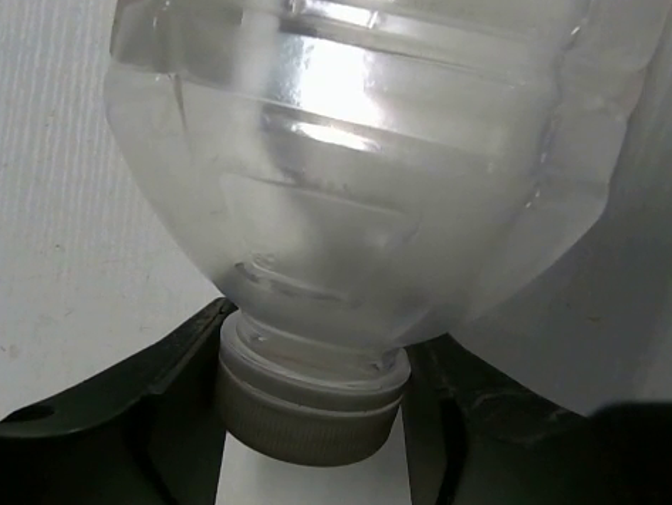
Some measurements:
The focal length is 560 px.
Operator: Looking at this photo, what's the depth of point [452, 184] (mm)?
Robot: About 111 millimeters
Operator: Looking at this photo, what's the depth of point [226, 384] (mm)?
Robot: About 115 millimeters
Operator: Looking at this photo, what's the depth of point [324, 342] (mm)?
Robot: About 111 millimeters
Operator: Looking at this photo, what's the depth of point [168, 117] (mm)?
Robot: About 117 millimeters
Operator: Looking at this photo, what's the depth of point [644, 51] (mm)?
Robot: About 132 millimeters
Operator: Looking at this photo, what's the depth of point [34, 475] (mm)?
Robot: About 52 millimeters
